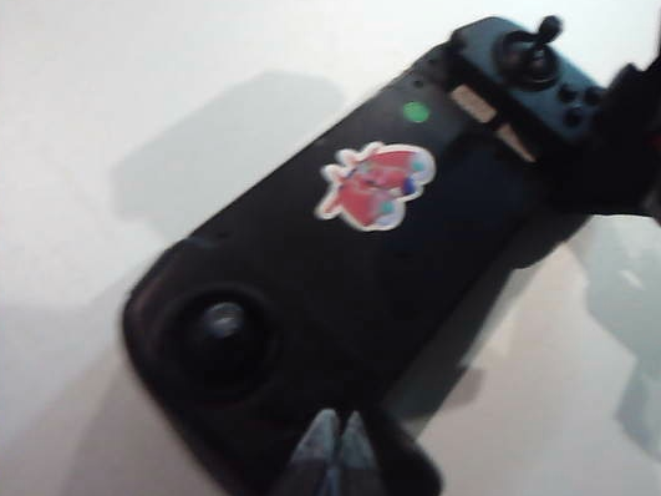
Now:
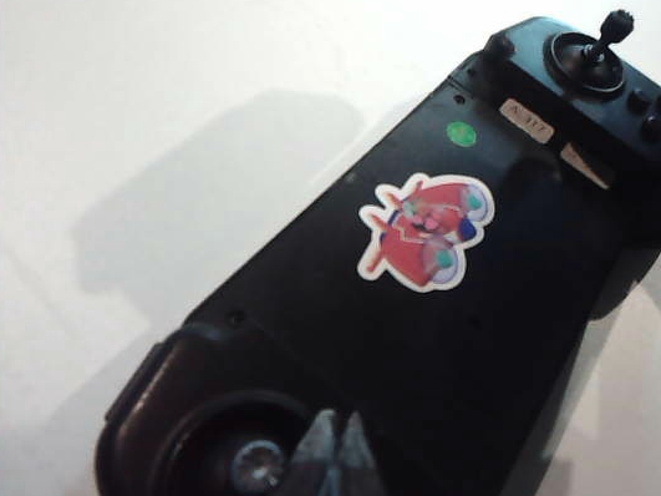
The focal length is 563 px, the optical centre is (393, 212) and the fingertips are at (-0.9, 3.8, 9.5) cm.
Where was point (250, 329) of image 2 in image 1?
[233, 244]
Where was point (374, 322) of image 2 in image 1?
[325, 248]
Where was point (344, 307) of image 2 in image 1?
[303, 237]
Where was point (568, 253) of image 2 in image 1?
[489, 210]
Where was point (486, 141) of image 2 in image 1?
[435, 119]
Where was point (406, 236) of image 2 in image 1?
[359, 188]
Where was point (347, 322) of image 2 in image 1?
[305, 247]
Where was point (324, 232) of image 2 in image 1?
[294, 182]
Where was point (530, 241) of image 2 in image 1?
[460, 198]
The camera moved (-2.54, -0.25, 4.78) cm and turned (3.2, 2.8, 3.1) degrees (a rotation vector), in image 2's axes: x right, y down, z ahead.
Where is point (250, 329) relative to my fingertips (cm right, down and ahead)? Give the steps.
Match in image 1: (233, 244)
Lens distortion: small
Corrected for the turn = (233, 244) rotated by (-3.2, -2.8, -3.1) degrees = (205, 286)
Disparity in x = 205 - 250 = -45 px
Pixels from centre = 205 - 393 = -188 px
Depth = (focal length * move right - pixels from centre * move ahead) / disparity = (563 * (-2.54) - (-188) * 4.78) / (-45) = (-1430.02 - (-898.64)) / (-45) = -531.38 / (-45) = 11.8 cm
Right of the camera = (x - centre x) * depth / focal length = (250 - 393) * 11.8 / 563 = -3.0 cm
Down from the camera = (y - centre y) * depth / focal length = (329 - 212) * 11.8 / 563 = 2.5 cm
From the fingertips = (right, down, depth) - fingertips = (-3.0, 2.5, 11.8) - (-0.9, 3.8, 9.5) = (-2.1, -1.3, 2.3) cm
Would the fingertips close on that exact spot? no
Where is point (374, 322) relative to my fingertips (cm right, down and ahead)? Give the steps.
Match in image 1: (325, 248)
Lens distortion: small
Corrected for the turn = (325, 248) rotated by (-3.2, -2.8, -3.1) degrees = (299, 285)
Disparity in x = 299 - 374 = -75 px
Pixels from centre = 299 - 393 = -94 px
Depth = (focal length * move right - pixels from centre * move ahead) / disparity = (563 * (-2.54) - (-94) * 4.78) / (-75) = (-1430.02 - (-449.32)) / (-75) = -980.7 / (-75) = 13.1 cm
Right of the camera = (x - centre x) * depth / focal length = (374 - 393) * 13.1 / 563 = -0.4 cm
Down from the camera = (y - centre y) * depth / focal length = (322 - 212) * 13.1 / 563 = 2.6 cm
From the fingertips = (right, down, depth) - fingertips = (-0.4, 2.6, 13.1) - (-0.9, 3.8, 9.5) = (0.5, -1.2, 3.6) cm
Would the fingertips close on that exact spot? no
